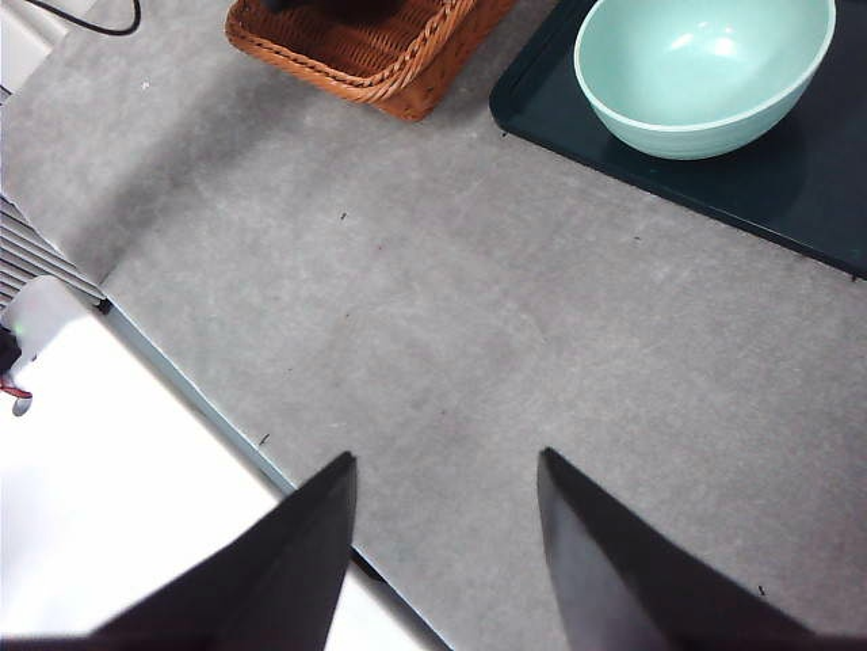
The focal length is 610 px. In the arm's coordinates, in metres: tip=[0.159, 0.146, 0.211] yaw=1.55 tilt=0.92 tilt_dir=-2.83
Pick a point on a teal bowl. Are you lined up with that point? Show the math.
Teal bowl: at (687, 80)
Spot straight below the gripper: (607, 570)
Offset right in the picture ~ 0.078 m
Offset up in the picture ~ 0.262 m
Picture right, in the arm's axes = (cos(yaw), sin(yaw)) = (cos(1.55), sin(1.55)) = (0.021, 1.000)
Picture up, in the arm's axes = (-sin(yaw), cos(yaw)) = (-1.000, 0.021)
Move = offset right * picture right + offset up * picture up = 0.078 * (0.021, 1.000) + 0.262 * (-1.000, 0.021) = (-0.260, 0.084) m
New position = tip + move = (0.159, 0.146) + (-0.260, 0.084) = (-0.101, 0.230) m
Length of the move = sqrt((-0.260)**2 + 0.084**2) = 0.273 m
Lined up (within 0.02 m)? 0.273 >= 0.02, so no
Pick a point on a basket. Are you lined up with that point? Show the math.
Basket: at (396, 64)
Spot straight below the gripper: (607, 570)
Offset right in the picture ~ -0.081 m
Offset up in the picture ~ 0.276 m
Picture right, in the arm's axes = (cos(yaw), sin(yaw)) = (cos(1.55), sin(1.55)) = (0.021, 1.000)
Picture up, in the arm's axes = (-sin(yaw), cos(yaw)) = (-1.000, 0.021)
Move = offset right * picture right + offset up * picture up = -0.081 * (0.021, 1.000) + 0.276 * (-1.000, 0.021) = (-0.278, -0.075) m
New position = tip + move = (0.159, 0.146) + (-0.278, -0.075) = (-0.119, 0.071) m
Length of the move = sqrt((-0.278)**2 + (-0.075)**2) = 0.288 m
Lined up (within 0.02 m)? 0.288 >= 0.02, so no
